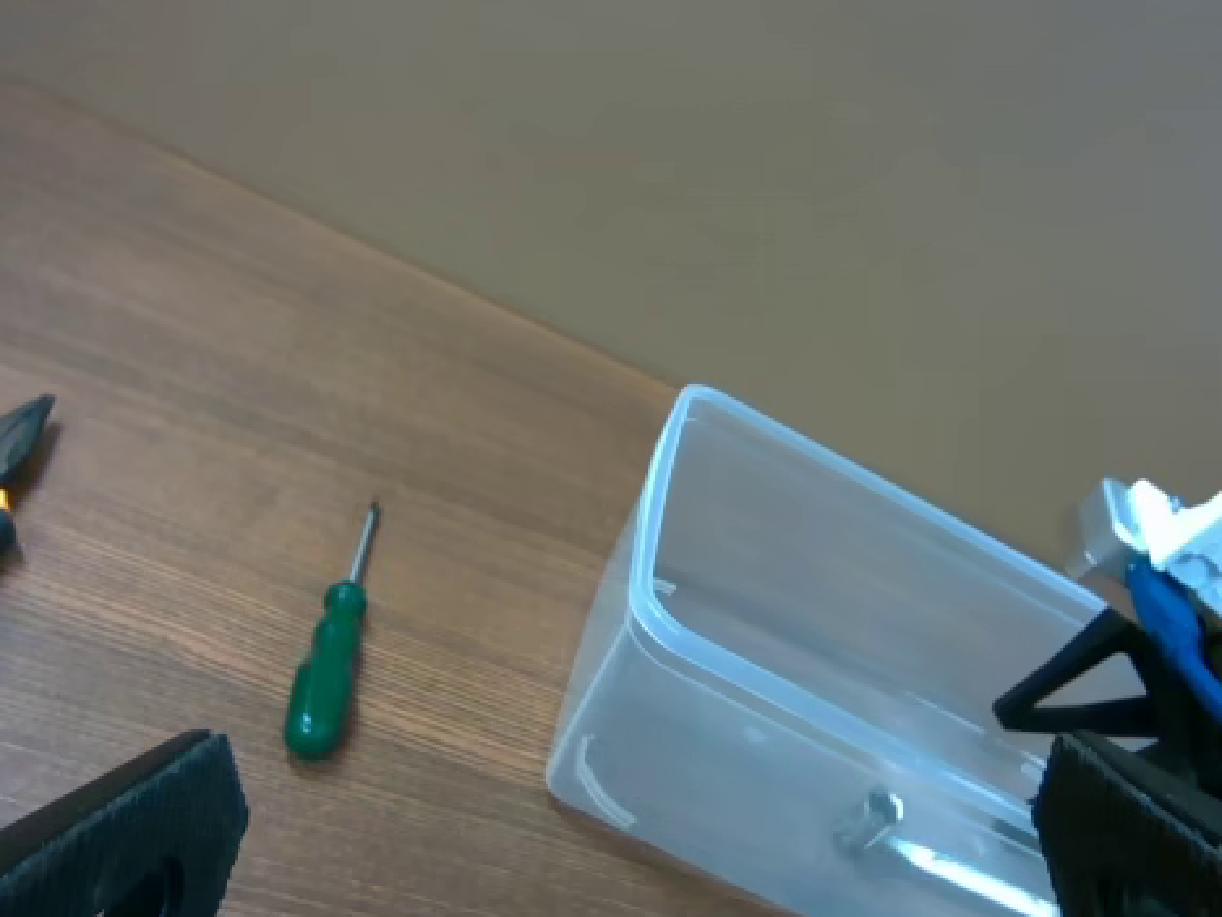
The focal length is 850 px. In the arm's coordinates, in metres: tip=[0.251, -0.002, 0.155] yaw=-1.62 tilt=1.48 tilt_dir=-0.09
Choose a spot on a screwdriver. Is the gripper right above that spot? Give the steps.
Screwdriver: at (322, 691)
Where the gripper would land: below the image
Error right in the image ≈ -0.036 m
Error up in the image ≈ 0.130 m
Image right, in the arm's axes = (cos(yaw), sin(yaw)) = (cos(-1.62), sin(-1.62)) = (-0.049, -0.999)
Image up, in the arm's axes = (-sin(yaw), cos(yaw)) = (0.999, -0.049)
Move = error right × image right + error up × image up = -0.036 × (-0.049, -0.999) + 0.130 × (0.999, -0.049) = (0.132, 0.030) m
Target = tip + move = (0.251, -0.002) + (0.132, 0.030) = (0.383, 0.028) m
Distance to move = √(0.132² + 0.030²) = 0.135 m
Lined up (within 0.02 m)? 0.135 ≥ 0.02, so no
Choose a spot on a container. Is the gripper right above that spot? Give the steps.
Container: at (815, 623)
Where the gripper would land: below the image
Error right in the image ≈ 0.177 m
Error up in the image ≈ 0.272 m
Image right, in the arm's axes = (cos(yaw), sin(yaw)) = (cos(-1.62), sin(-1.62)) = (-0.049, -0.999)
Image up, in the arm's axes = (-sin(yaw), cos(yaw)) = (0.999, -0.049)
Move = error right × image right + error up × image up = 0.177 × (-0.049, -0.999) + 0.272 × (0.999, -0.049) = (0.263, -0.190) m
Target = tip + move = (0.251, -0.002) + (0.263, -0.190) = (0.514, -0.192) m
Distance to move = √(0.263² + (-0.190)²) = 0.324 m
Lined up (within 0.02 m)? 0.324 ≥ 0.02, so no
